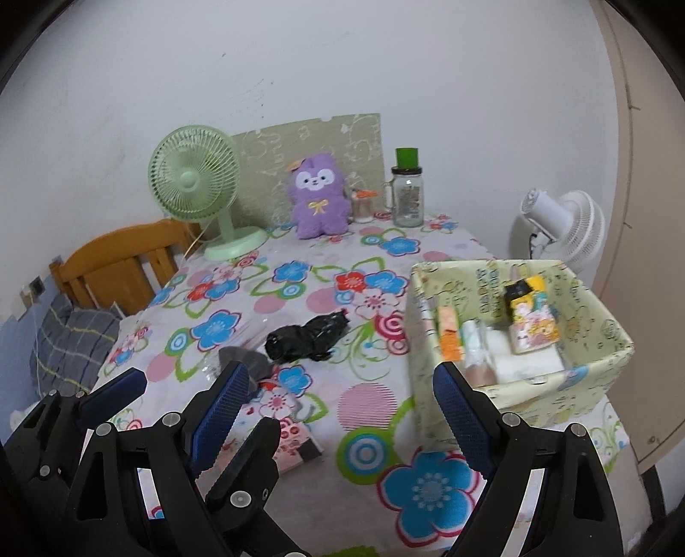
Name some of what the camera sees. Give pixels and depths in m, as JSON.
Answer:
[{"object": "black crumpled bag", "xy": [305, 337], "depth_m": 0.283}, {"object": "pink packet", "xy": [296, 444], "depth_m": 0.205}, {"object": "green desk fan", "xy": [197, 184], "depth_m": 0.437}, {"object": "white fan", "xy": [561, 227], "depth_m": 0.537}, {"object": "cream fabric basket", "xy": [433, 343], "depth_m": 0.167}, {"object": "purple plush toy", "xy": [319, 202], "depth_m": 0.575}]

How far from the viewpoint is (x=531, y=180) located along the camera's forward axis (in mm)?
643

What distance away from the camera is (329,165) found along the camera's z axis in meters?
0.603

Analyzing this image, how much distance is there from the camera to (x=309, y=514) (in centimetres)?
15.5

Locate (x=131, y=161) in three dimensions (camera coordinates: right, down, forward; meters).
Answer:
(-0.662, -0.419, 0.557)

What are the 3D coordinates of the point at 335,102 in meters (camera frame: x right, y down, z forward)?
(-0.014, -0.490, 0.549)

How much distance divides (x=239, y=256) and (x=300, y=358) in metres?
0.378

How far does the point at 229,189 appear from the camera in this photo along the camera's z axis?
480mm

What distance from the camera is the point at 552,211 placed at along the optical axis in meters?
0.528

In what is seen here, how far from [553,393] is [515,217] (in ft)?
2.670

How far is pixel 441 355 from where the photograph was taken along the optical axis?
158mm

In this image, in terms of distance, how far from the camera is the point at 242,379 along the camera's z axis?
0.353 ft

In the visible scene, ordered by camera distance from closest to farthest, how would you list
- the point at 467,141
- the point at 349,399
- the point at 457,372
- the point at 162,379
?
the point at 457,372 → the point at 349,399 → the point at 162,379 → the point at 467,141

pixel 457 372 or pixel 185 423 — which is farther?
pixel 457 372

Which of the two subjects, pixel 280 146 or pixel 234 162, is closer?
pixel 234 162

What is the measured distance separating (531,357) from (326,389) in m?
0.216

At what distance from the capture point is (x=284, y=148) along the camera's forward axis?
613mm

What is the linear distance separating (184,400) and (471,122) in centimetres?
88.3
